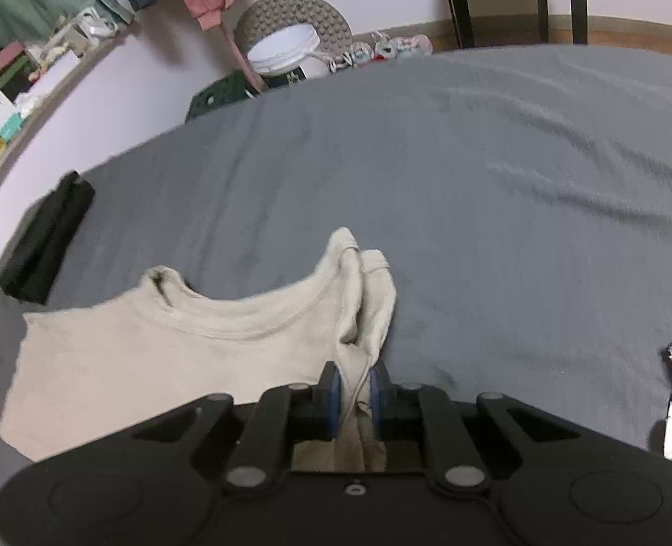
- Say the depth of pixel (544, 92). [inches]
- The z-distance from the camera to pixel (544, 92) is 9.7 inches.
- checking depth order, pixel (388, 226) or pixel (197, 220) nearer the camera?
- Between pixel (388, 226) and pixel (197, 220), the one closer to the camera is pixel (388, 226).
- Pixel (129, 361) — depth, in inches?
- Relative to the camera, pixel (129, 361) sits at a depth of 10.1 inches.
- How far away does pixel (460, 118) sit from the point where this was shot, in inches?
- The image puts pixel (460, 118) at a depth of 10.4 inches.
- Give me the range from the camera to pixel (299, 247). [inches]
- Relative to the camera, pixel (299, 247) sits at a depth of 10.2 inches.
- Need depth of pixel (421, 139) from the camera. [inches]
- The camera sees pixel (421, 139) at a depth of 10.6 inches.
